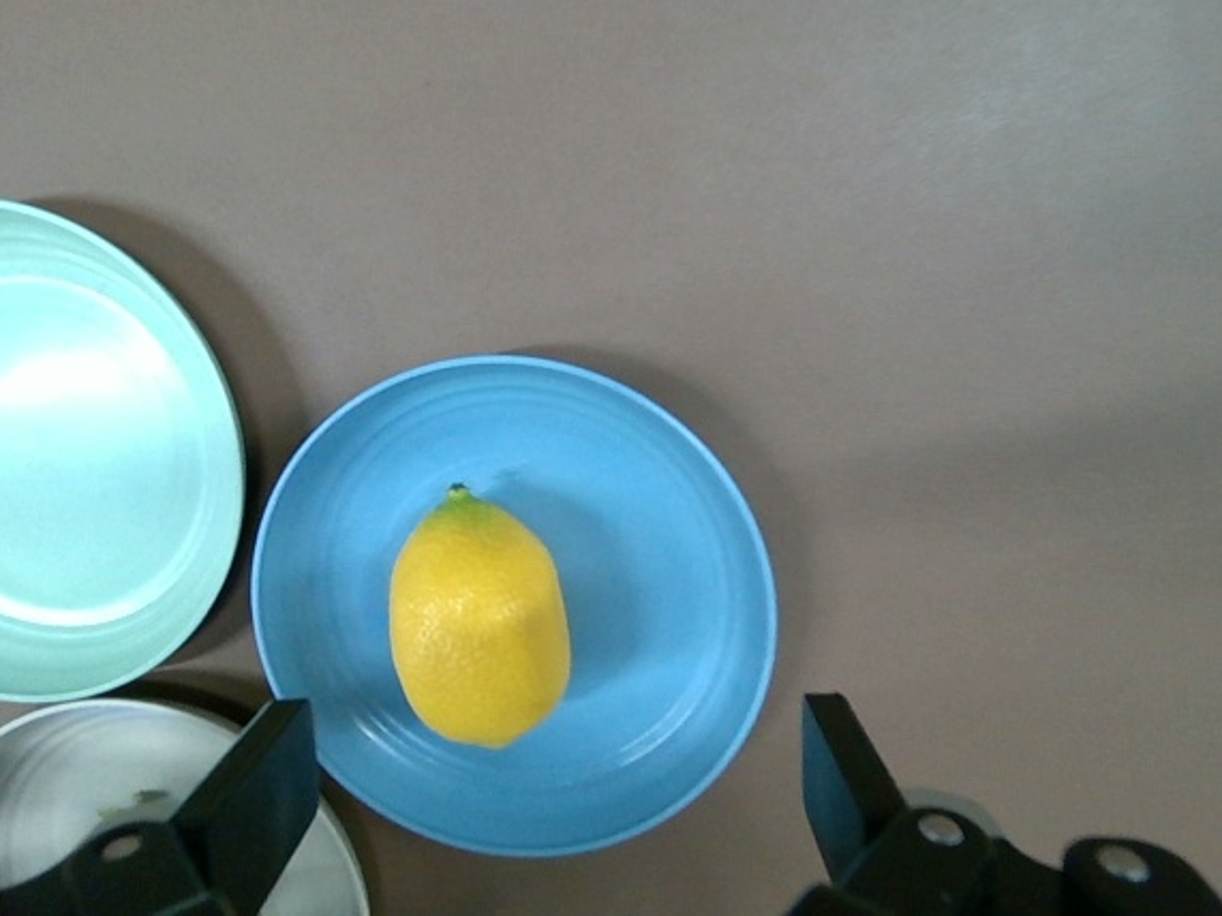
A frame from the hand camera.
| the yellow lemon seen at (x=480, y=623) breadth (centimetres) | 6 |
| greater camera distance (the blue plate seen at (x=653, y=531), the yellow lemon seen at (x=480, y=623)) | blue plate |
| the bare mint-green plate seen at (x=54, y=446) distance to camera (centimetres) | 32 |
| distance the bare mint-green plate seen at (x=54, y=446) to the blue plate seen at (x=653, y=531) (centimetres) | 24 |
